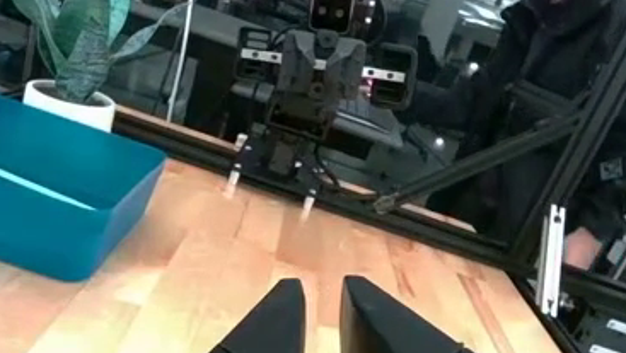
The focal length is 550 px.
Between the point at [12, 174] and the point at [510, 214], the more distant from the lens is the point at [510, 214].
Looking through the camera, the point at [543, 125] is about 75 cm away.
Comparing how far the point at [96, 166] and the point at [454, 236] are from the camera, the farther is the point at [454, 236].
